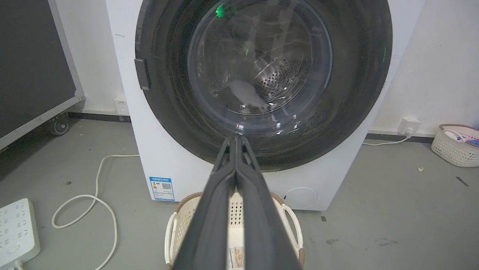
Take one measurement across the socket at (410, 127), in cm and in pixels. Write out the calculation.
Actual size ≈ 11.4 cm
Opposite edges: (400, 122), (417, 131)
Apparent size = √((417 - 400)² + (131 - 122)²) = 19 px
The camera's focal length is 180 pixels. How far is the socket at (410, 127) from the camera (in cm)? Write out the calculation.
Depth = focal length × actual size / apparent size = 180 × 11.4 / 19 = 108.0 cm
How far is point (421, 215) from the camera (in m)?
0.667
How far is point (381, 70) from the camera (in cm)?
33.4
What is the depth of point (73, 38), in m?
0.892
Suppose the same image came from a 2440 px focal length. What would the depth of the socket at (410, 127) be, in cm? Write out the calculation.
Depth = focal length × actual size / apparent size = 2440 × 11.4 / 19 = 1464.0 cm
